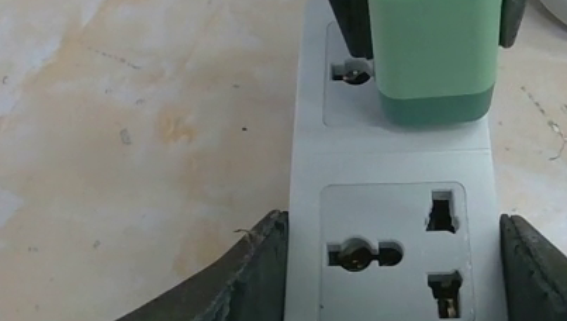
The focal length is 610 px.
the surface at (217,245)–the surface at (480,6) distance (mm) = 102
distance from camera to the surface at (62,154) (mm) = 200
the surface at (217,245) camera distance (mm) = 177
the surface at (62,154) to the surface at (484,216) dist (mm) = 131
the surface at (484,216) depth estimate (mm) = 133
